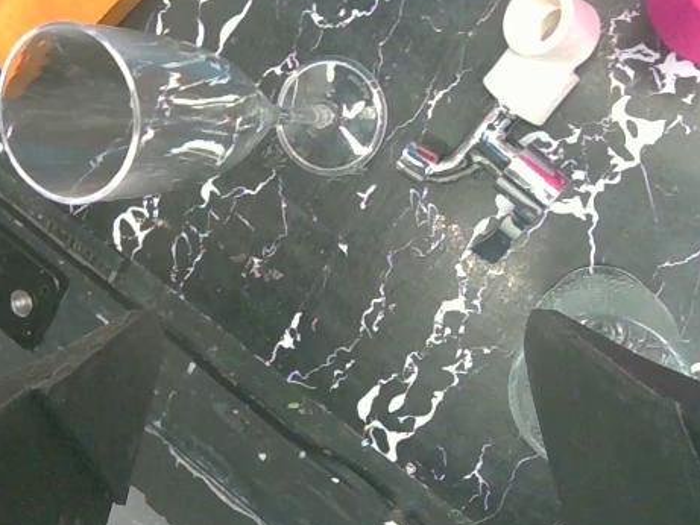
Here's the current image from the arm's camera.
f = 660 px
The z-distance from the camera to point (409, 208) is 0.378 meters.
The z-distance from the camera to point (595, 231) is 0.346 meters.
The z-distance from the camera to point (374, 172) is 0.381 meters.
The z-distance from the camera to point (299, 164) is 0.393 meters.
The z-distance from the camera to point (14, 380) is 0.100 meters.
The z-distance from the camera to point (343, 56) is 0.371 meters.
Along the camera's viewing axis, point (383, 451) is 0.414 meters out.
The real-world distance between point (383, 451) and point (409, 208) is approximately 0.153 meters.
